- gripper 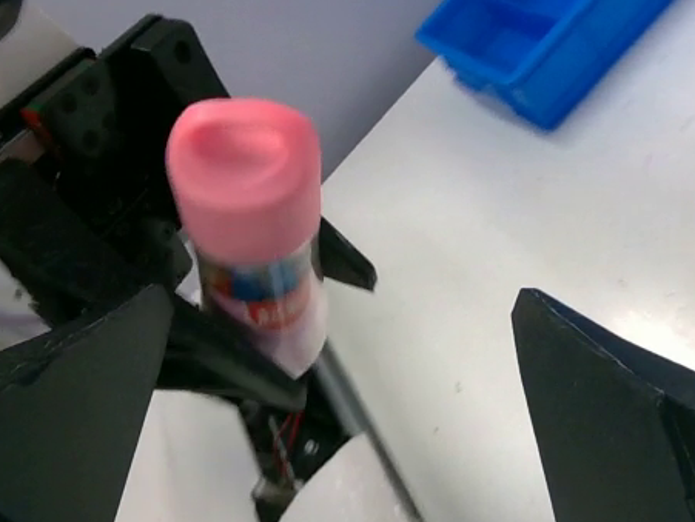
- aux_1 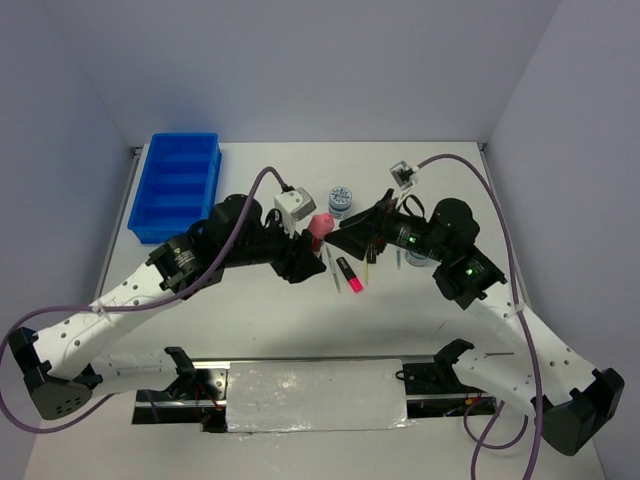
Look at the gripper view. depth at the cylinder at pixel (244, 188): 0.158 meters
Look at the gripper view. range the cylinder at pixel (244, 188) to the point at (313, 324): 0.075 meters
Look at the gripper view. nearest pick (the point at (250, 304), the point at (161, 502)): the point at (250, 304)
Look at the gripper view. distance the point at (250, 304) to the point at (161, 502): 0.627 meters
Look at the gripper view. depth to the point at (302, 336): 0.216 meters
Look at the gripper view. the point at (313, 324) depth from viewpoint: 0.219 meters
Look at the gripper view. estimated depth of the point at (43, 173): 0.203 meters
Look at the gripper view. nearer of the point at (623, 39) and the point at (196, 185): the point at (196, 185)
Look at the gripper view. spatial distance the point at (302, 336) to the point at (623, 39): 0.504 meters
